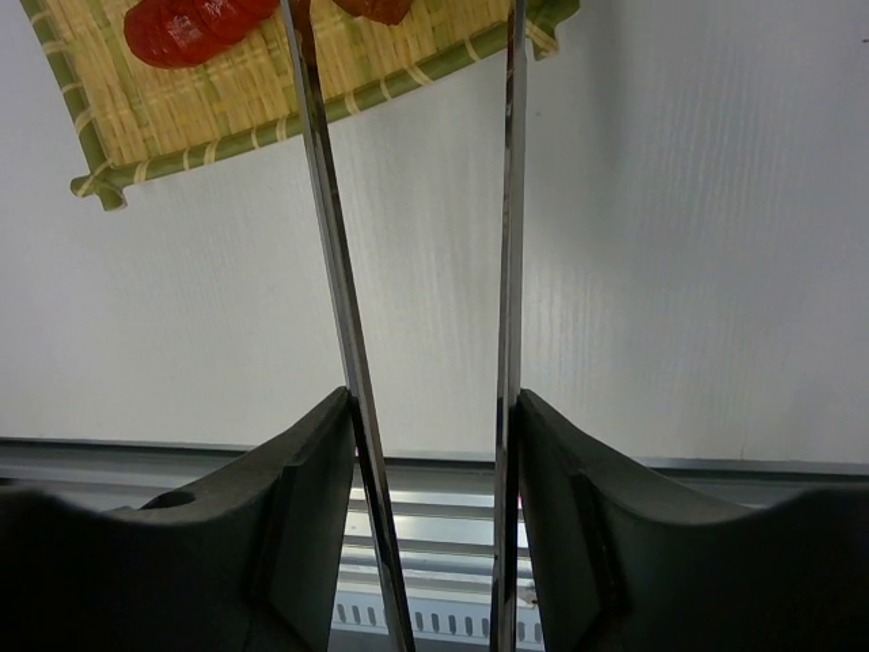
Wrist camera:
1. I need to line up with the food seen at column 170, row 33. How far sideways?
left by 100 mm
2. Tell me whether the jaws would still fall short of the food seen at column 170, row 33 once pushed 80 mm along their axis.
yes
